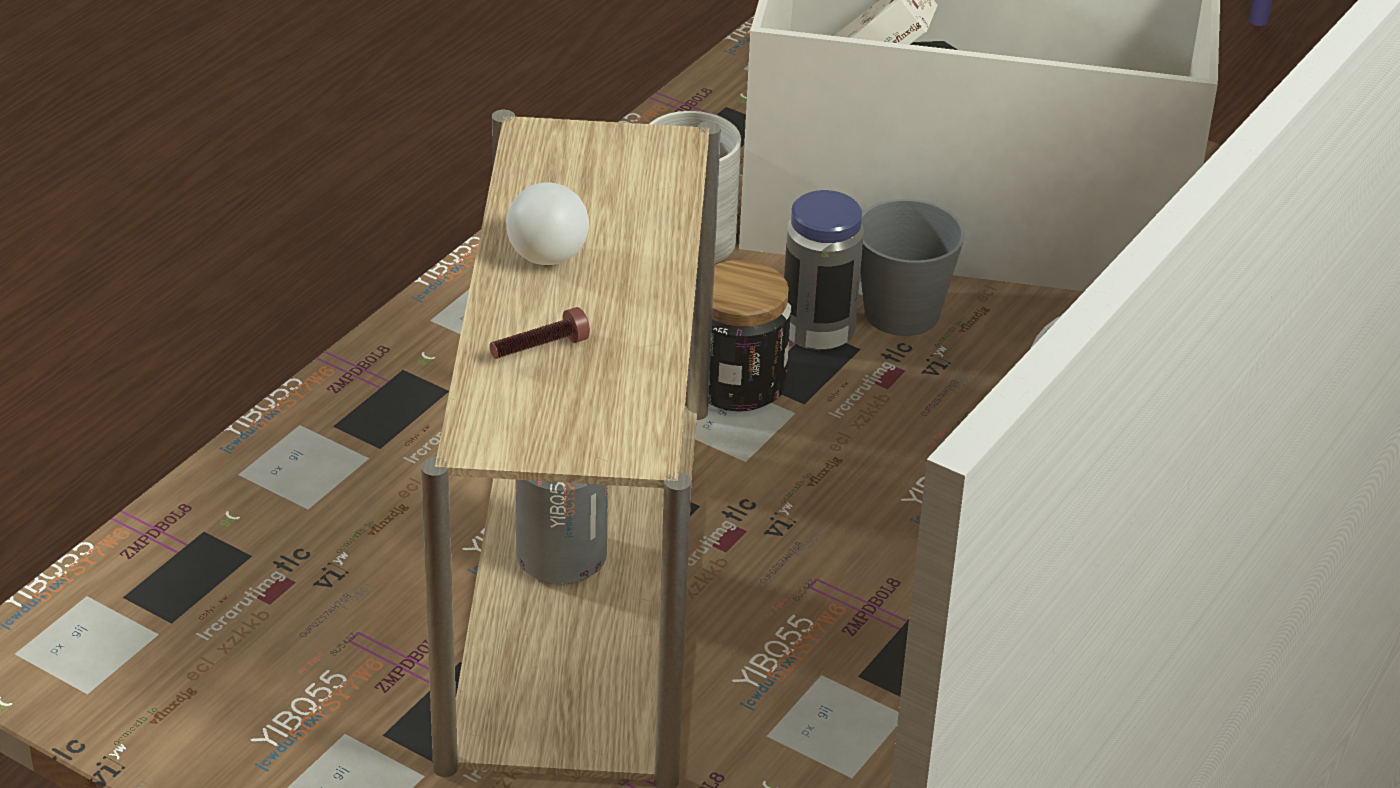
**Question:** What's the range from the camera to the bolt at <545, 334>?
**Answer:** 1.82 m.

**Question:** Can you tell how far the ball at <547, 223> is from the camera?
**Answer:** 1.86 m.

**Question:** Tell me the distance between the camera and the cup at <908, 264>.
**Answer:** 2.24 m.

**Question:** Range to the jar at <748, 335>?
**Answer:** 2.16 m.

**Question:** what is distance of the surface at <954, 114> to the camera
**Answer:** 2.27 m.

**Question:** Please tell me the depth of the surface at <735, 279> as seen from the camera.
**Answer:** 2.19 m.

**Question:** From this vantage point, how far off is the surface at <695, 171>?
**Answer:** 2.00 m.

